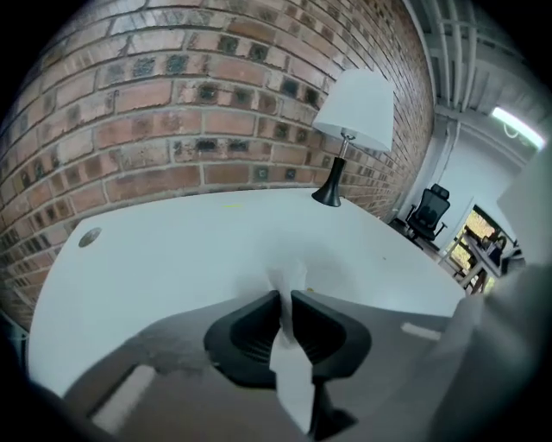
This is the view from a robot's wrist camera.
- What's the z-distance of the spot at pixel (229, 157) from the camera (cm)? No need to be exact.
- 28 centimeters
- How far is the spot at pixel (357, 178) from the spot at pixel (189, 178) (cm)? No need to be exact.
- 74 centimeters
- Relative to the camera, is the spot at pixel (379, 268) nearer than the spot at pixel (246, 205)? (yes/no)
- yes
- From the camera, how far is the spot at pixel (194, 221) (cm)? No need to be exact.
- 21 centimeters
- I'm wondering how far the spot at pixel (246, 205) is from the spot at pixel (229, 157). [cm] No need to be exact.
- 13 centimeters
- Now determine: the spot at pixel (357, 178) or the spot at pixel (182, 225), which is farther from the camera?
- the spot at pixel (357, 178)
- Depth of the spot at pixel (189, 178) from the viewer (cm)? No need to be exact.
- 26 centimeters
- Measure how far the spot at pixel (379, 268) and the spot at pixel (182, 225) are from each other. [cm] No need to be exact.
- 35 centimeters
